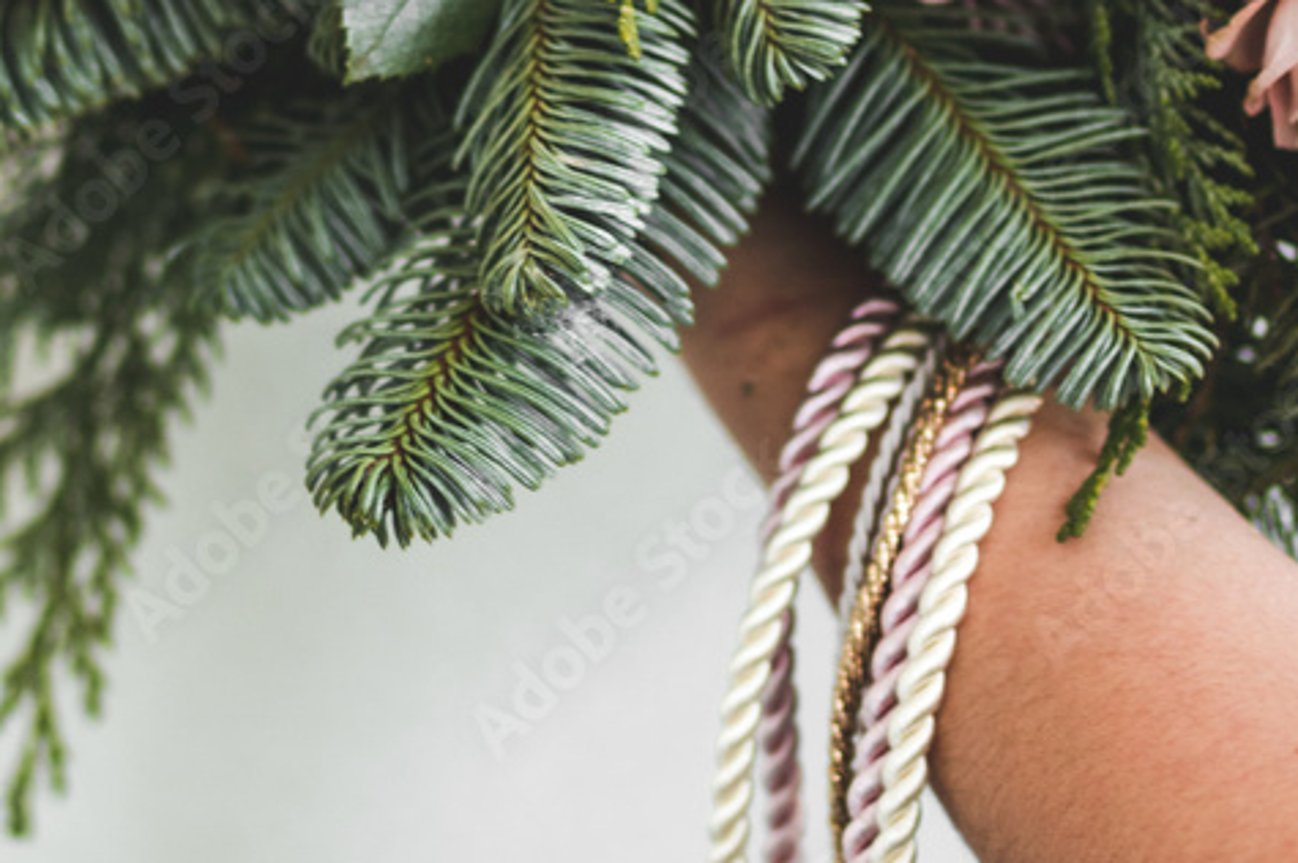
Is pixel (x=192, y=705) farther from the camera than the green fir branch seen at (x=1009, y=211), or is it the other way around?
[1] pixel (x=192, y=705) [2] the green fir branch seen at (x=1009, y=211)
1

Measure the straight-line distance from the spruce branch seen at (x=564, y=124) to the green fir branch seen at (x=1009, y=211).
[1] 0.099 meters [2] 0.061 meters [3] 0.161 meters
2

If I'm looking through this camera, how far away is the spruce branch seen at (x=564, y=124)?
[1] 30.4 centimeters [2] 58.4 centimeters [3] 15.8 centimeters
1

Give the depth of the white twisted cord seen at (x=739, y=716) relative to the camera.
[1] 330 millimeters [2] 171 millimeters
1

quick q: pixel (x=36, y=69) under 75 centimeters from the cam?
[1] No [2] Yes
2

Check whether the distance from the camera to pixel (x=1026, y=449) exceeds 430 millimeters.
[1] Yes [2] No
2

